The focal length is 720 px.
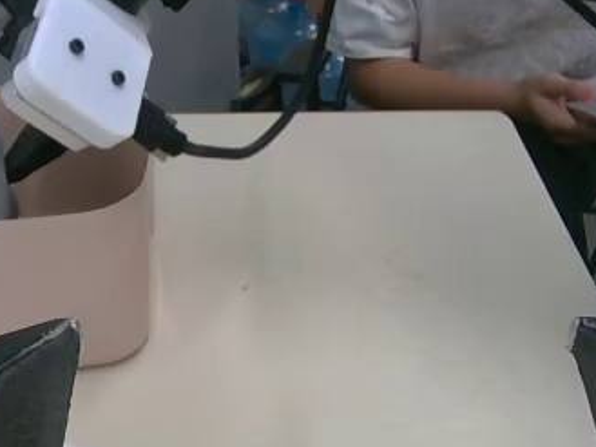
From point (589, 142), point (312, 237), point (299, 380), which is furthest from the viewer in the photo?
point (589, 142)

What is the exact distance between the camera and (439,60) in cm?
91.9

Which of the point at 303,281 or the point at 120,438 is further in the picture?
the point at 303,281

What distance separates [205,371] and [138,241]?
73 mm

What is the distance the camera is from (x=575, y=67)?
0.910 meters

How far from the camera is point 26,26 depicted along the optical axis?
267mm

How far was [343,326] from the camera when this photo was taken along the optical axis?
378 millimetres

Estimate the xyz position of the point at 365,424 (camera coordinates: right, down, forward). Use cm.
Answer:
(3.0, 9.0, 31.9)

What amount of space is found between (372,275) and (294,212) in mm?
82

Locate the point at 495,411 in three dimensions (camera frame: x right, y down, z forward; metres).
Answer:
(0.089, 0.085, 0.325)

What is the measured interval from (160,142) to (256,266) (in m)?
0.156

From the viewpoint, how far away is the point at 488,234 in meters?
0.453

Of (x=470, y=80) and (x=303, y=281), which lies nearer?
(x=303, y=281)

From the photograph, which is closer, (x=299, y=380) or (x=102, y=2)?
(x=102, y=2)

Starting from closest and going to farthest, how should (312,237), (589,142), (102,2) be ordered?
(102,2) < (312,237) < (589,142)

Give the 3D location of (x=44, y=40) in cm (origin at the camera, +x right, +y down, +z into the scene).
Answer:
(-8.5, -6.1, 24.0)

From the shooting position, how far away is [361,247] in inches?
17.35

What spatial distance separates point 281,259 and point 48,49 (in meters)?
0.218

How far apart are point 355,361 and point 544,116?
1.897 feet

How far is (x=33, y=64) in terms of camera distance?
0.234 metres

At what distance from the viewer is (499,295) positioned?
0.400 m

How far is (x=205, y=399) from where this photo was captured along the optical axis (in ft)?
1.089

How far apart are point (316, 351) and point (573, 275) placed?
0.527 ft
